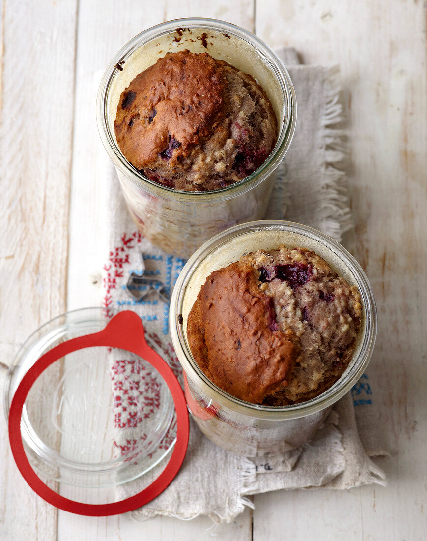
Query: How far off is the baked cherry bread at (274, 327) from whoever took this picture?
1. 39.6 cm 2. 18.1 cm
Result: 1
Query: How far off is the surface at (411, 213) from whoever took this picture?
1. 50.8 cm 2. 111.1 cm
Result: 1
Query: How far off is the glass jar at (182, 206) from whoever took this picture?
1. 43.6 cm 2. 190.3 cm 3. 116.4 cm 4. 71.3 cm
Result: 1
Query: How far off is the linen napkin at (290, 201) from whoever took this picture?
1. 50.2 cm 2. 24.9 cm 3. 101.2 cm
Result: 1
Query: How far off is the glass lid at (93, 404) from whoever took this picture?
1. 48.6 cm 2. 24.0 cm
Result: 1
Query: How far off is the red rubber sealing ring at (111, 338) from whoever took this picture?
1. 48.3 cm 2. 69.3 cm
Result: 1
